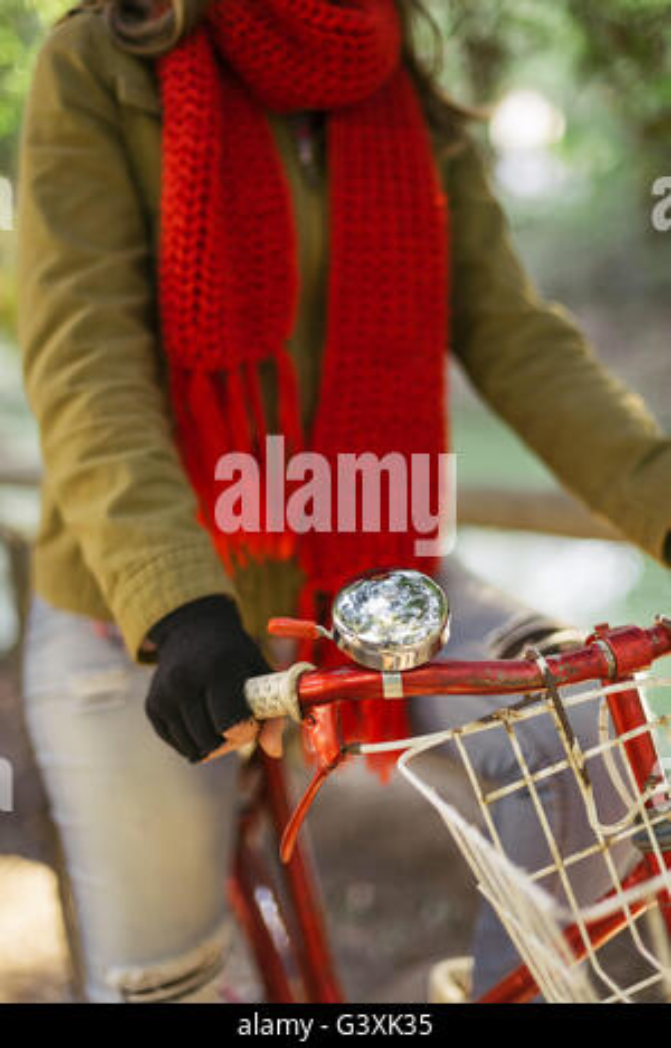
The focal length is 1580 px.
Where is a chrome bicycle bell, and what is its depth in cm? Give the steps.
Pixel: (392, 620)
Edges: (334, 624), (448, 615)
Size in the image = √((448 − 334)² + (624 − 615)²) = 114 px
True size ≈ 5.9 cm
Depth = focal length × true size ÷ size in the image = 1580 × 5.9 ÷ 114 = 81.8 cm
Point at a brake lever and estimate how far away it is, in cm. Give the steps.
Pixel: (325, 769)
Edges: (285, 863), (332, 709)
Size in the image = √((332 − 285)² + (863 − 709)²) = 161 px
True size ≈ 8.5 cm
Depth = focal length × true size ÷ size in the image = 1580 × 8.5 ÷ 161 = 83.4 cm
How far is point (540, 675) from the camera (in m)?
0.822
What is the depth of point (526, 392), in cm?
124.6
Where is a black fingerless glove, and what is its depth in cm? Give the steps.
Pixel: (202, 675)
Edges: (186, 756), (215, 595)
Size in the image = √((215 − 186)² + (756 − 595)²) = 164 px
True size ≈ 9.2 cm
Depth = focal length × true size ÷ size in the image = 1580 × 9.2 ÷ 164 = 88.6 cm
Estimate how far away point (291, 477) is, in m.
1.154
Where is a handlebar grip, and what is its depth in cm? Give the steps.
Pixel: (276, 693)
Edges: (251, 709), (314, 667)
Size in the image = √((314 − 251)² + (709 − 667)²) = 76 px
True size ≈ 4.1 cm
Depth = focal length × true size ÷ size in the image = 1580 × 4.1 ÷ 76 = 85.2 cm
